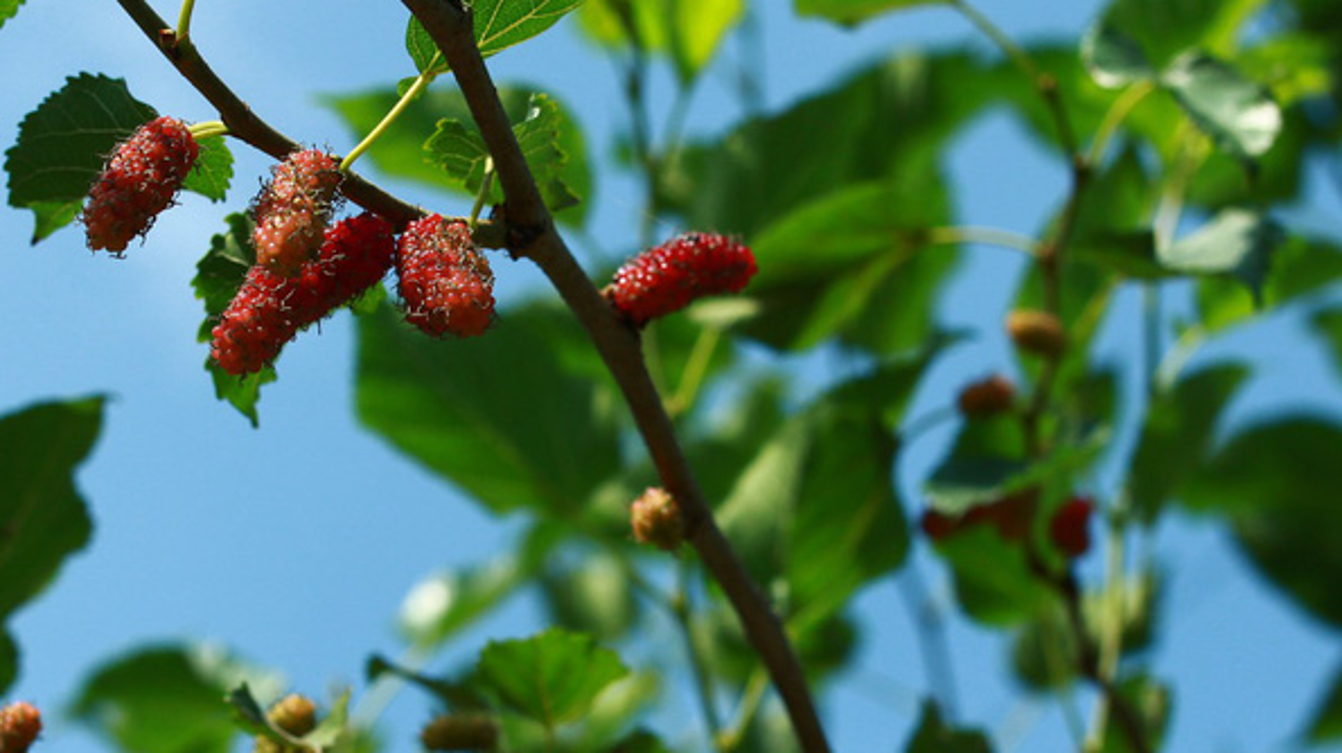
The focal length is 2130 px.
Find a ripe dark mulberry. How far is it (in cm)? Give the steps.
Position in the image: (680, 276)
Edges: (610, 298), (752, 251)
Size in pixels = √((752 - 610)² + (298 - 251)²) = 150 px
Real size ≈ 2.4 cm
Depth = focal length · real size / size in pixels = 2130 · 2.4 / 150 = 34.1 cm
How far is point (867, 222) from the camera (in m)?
0.487
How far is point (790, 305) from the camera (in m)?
0.499
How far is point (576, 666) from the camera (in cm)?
44.0
